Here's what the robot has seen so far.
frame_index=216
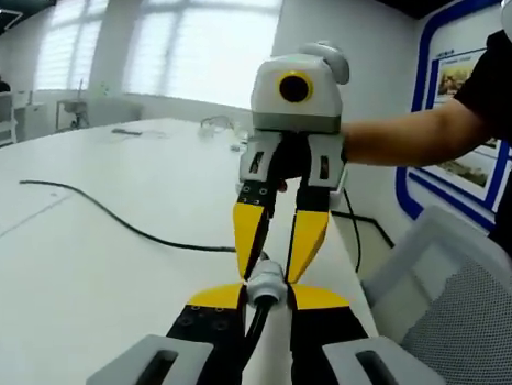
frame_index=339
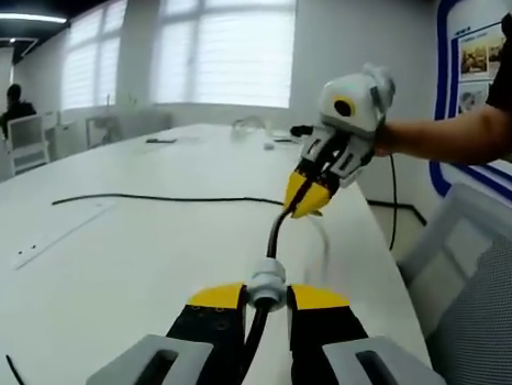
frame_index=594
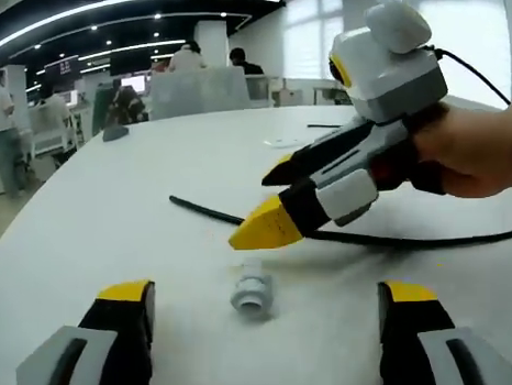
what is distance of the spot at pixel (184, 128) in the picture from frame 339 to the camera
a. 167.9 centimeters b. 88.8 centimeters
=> a
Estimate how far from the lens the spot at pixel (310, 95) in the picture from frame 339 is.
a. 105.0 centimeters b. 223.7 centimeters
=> b
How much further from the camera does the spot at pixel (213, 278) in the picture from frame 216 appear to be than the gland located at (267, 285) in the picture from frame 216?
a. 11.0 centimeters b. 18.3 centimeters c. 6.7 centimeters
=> b
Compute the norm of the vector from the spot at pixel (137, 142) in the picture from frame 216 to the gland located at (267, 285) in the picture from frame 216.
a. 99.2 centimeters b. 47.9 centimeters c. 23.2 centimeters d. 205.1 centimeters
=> a
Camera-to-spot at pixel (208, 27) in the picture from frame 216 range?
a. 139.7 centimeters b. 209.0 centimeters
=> b
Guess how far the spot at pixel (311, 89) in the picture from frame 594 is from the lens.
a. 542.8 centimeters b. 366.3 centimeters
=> b
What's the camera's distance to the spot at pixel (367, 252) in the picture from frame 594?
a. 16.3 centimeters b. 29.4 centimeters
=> a
